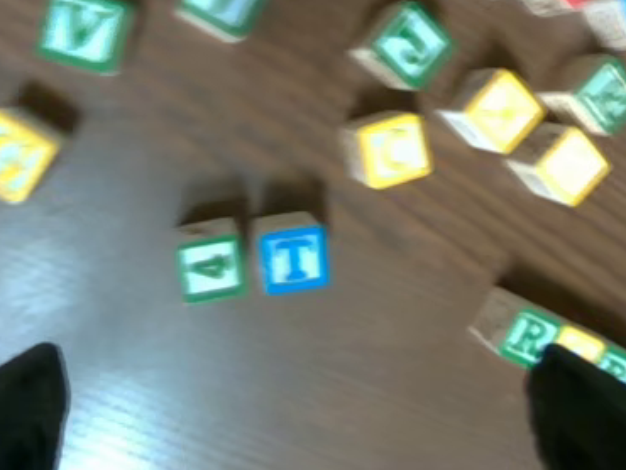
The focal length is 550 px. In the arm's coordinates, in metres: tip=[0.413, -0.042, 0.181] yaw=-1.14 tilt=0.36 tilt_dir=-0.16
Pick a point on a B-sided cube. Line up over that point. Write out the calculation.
B-sided cube: pixel (494, 114)
Where the gripper would land: (213, 190)
Error right in the image ~ 0.133 m
Error up in the image ~ 0.040 m
Image right, in the arm's axes = (cos(yaw), sin(yaw)) = (cos(-1.14), sin(-1.14)) = (0.418, -0.909)
Image up, in the arm's axes = (-sin(yaw), cos(yaw)) = (0.909, 0.418)
Move = error right * image right + error up * image up = 0.133 * (0.418, -0.909) + 0.040 * (0.909, 0.418) = (0.092, -0.104) m
Target = tip + move = (0.413, -0.042) + (0.092, -0.104) = (0.505, -0.146) m
Length of the move = sqrt(0.092**2 + (-0.104)**2) = 0.139 m
Lined up before moving (within 0.02 m)? 0.139 >= 0.02, so no
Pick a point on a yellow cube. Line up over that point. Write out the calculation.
Yellow cube: pixel (5, 156)
Where the gripper would land: (213, 190)
Error right in the image ~ -0.089 m
Error up in the image ~ 0.022 m
Image right, in the arm's axes = (cos(yaw), sin(yaw)) = (cos(-1.14), sin(-1.14)) = (0.418, -0.909)
Image up, in the arm's axes = (-sin(yaw), cos(yaw)) = (0.909, 0.418)
Move = error right * image right + error up * image up = -0.089 * (0.418, -0.909) + 0.022 * (0.909, 0.418) = (-0.017, 0.090) m
Target = tip + move = (0.413, -0.042) + (-0.017, 0.090) = (0.396, 0.048) m
Length of the move = sqrt((-0.017)**2 + 0.090**2) = 0.092 m
Lined up before moving (within 0.02 m)? 0.092 >= 0.02, so no
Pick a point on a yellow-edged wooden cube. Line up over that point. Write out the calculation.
Yellow-edged wooden cube: pixel (557, 163)
Where the gripper would land: (213, 190)
Error right in the image ~ 0.170 m
Error up in the image ~ 0.015 m
Image right, in the arm's axes = (cos(yaw), sin(yaw)) = (cos(-1.14), sin(-1.14)) = (0.418, -0.909)
Image up, in the arm's axes = (-sin(yaw), cos(yaw)) = (0.909, 0.418)
Move = error right * image right + error up * image up = 0.170 * (0.418, -0.909) + 0.015 * (0.909, 0.418) = (0.085, -0.148) m
Target = tip + move = (0.413, -0.042) + (0.085, -0.148) = (0.498, -0.190) m
Length of the move = sqrt(0.085**2 + (-0.148)**2) = 0.171 m
Lined up before moving (within 0.02 m)? 0.171 >= 0.02, so no
